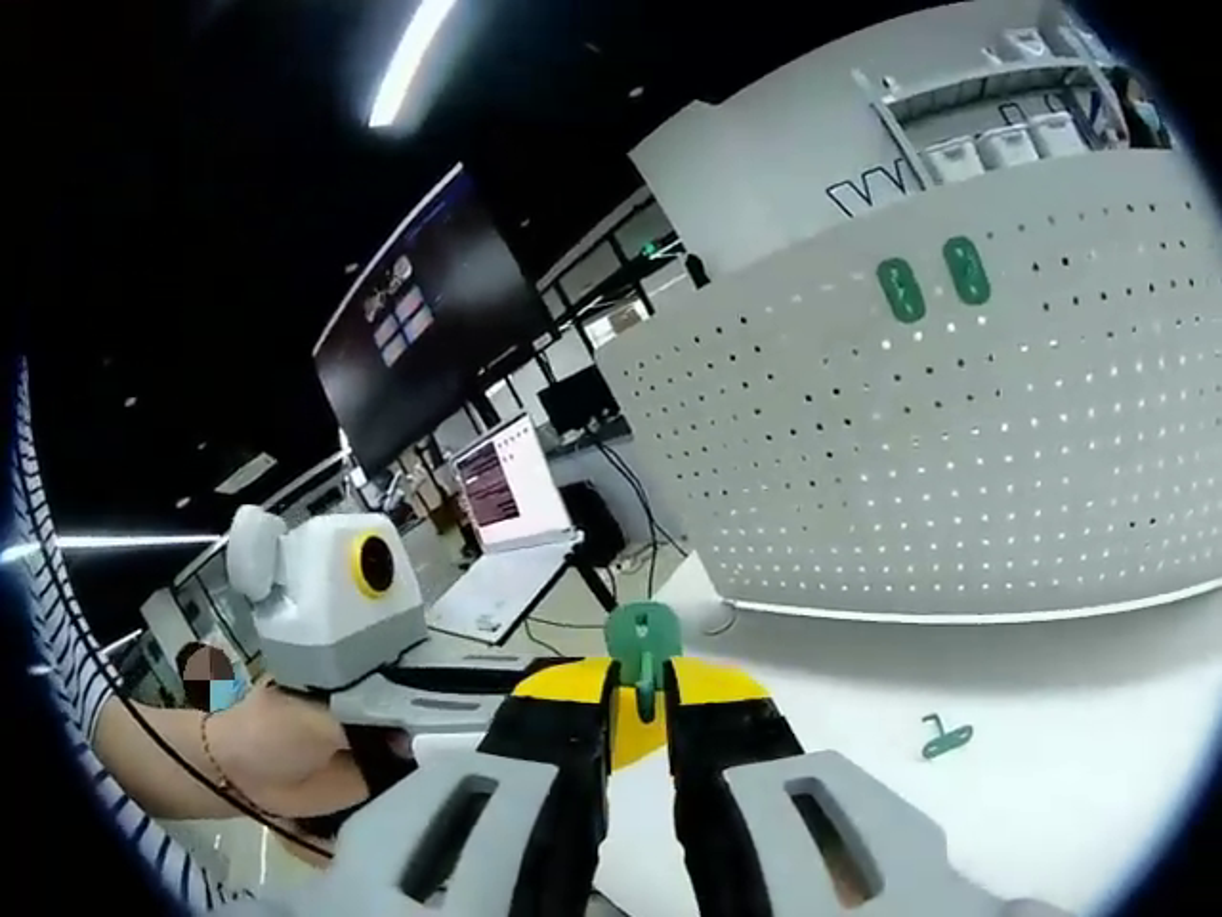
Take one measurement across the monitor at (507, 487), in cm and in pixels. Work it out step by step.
Actual span ≈ 23.5 cm
Edge pixels: (486, 434), (529, 542)
Span in the image = √((529 - 486)² + (542 - 434)²) = 116 px
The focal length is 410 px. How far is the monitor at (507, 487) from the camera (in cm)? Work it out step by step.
Depth = focal length · actual span / span in the image = 410 · 23.5 / 116 = 83.1 cm
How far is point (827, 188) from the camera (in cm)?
186.7
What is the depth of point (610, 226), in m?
3.483
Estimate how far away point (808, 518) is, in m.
0.364
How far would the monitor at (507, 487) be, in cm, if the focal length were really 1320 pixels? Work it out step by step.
Depth = focal length · actual span / span in the image = 1320 · 23.5 / 116 = 267.4 cm
